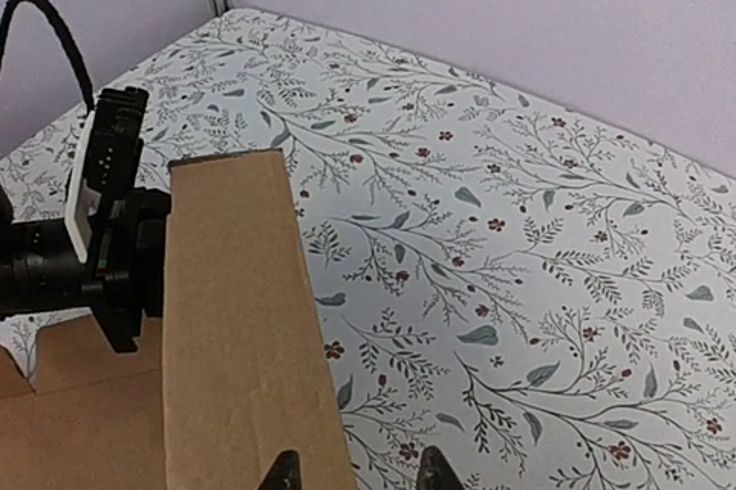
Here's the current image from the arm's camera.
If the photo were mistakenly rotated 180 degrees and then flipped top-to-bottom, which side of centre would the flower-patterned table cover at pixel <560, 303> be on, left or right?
left

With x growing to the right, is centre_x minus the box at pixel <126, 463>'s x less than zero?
no

